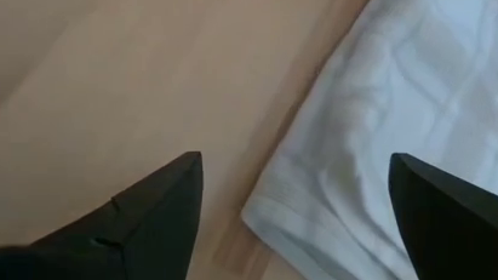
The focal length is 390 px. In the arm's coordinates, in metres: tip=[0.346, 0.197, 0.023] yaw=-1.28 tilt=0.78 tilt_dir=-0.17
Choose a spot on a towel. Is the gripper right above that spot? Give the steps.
Towel: pixel (480, 78)
Where the gripper would land: (264, 178)
Offset right in the picture ≈ 0.116 m
Offset up in the picture ≈ 0.055 m
Picture right, in the arm's axes = (cos(yaw), sin(yaw)) = (cos(-1.28), sin(-1.28)) = (0.287, -0.958)
Picture up, in the arm's axes = (-sin(yaw), cos(yaw)) = (0.958, 0.287)
Move = offset right · picture right + offset up · picture up = 0.116 · (0.287, -0.958) + 0.055 · (0.958, 0.287) = (0.086, -0.095) m
Target = tip + move = (0.346, 0.197) + (0.086, -0.095) = (0.432, 0.102) m
Distance to move = √(0.086² + (-0.095)²) = 0.128 m
Lined up (within 0.02 m)? 0.128 ≥ 0.02, so no
